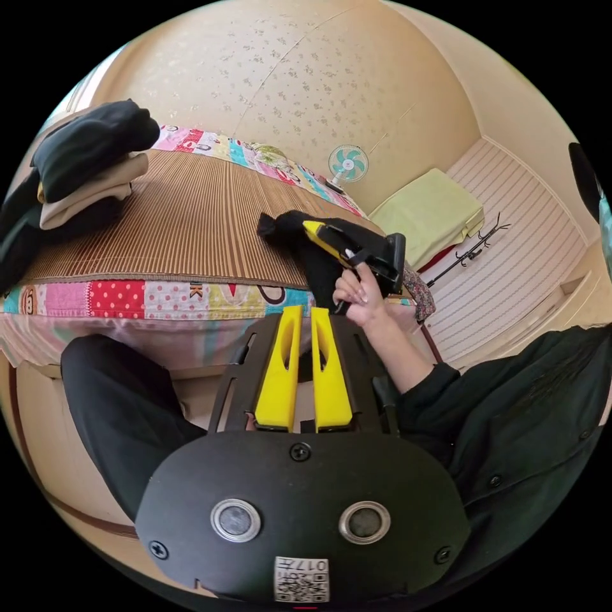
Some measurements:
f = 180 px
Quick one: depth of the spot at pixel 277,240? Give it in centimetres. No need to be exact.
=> 43
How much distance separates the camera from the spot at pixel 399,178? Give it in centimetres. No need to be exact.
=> 169
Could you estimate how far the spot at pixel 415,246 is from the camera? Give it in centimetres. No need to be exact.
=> 181
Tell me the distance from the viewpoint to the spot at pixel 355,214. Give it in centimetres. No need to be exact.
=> 122
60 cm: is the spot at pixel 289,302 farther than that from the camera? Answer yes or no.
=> No.
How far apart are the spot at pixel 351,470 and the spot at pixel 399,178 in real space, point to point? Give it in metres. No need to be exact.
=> 2.59
